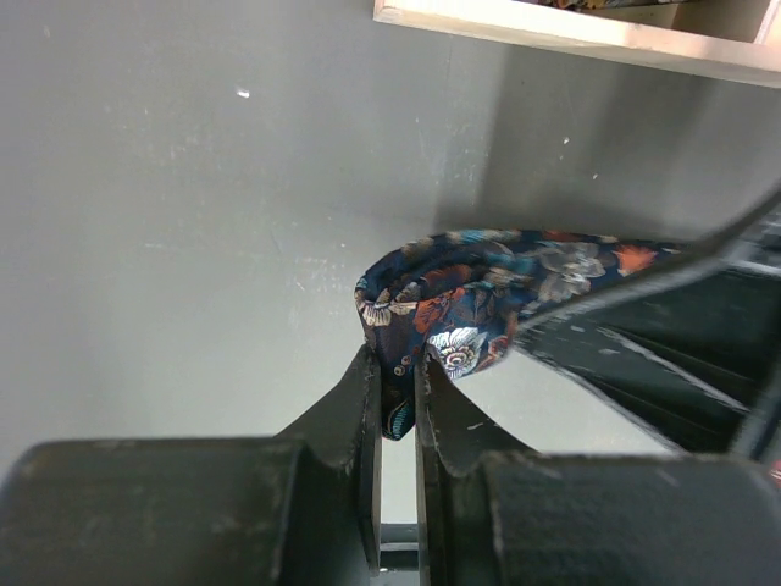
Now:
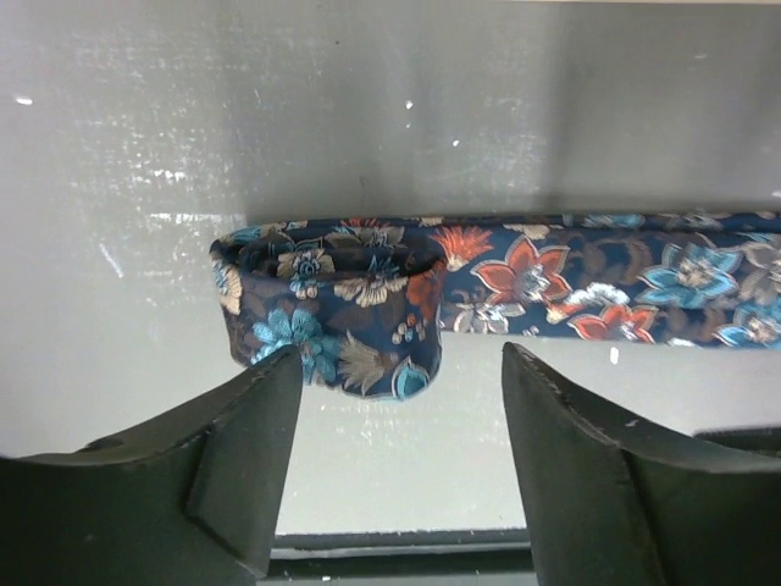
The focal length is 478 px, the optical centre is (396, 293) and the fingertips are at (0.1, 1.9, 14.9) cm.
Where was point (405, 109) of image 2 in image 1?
[561, 143]
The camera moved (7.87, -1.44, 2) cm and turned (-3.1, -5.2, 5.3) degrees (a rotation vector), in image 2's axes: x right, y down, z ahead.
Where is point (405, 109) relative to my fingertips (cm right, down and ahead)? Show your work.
Same point in image 1: (561, 143)
Lens distortion: small
With the camera's turn undone = (561, 143) rotated by (3.1, 5.2, -5.3) degrees = (598, 90)
Parallax in x = 598 - 405 = 193 px
Pixels from centre = 598 - 396 = 202 px
Depth = (focal length · move right - pixels from centre · move ahead) / parallax = (478 · 7.87 - 202 · 2) / 193 = (3761.86 - 404) / 193 = 3357.86 / 193 = 17.4 cm
Right of the camera = (x - centre x) · depth / focal length = (405 - 396) · 17.4 / 478 = 0.3 cm
Down from the camera = (y - centre y) · depth / focal length = (109 - 293) · 17.4 / 478 = -6.7 cm
From the fingertips = (right, down, depth) - fingertips = (0.3, -6.7, 17.4) - (0.1, 1.9, 14.9) = (0.2, -8.6, 2.5) cm
If I closed now, would that point be between the fingertips? no
